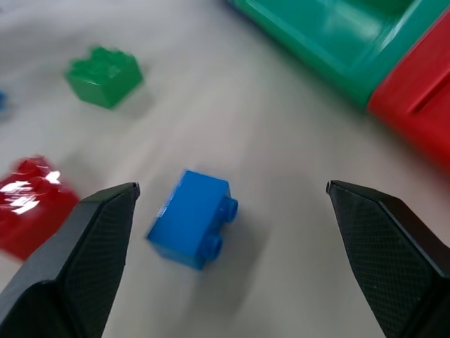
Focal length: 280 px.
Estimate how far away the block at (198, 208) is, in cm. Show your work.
Actual size ≈ 3.5 cm
Opposite edges: (176, 261), (212, 176)
Size in the image = √((212 − 176)² + (261 − 176)²) = 92 px
Depth = focal length × actual size / size in the image = 280 × 3.5 / 92 = 10.7 cm
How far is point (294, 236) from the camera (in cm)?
10.6
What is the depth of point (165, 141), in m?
0.15
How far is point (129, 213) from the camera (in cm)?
9.2
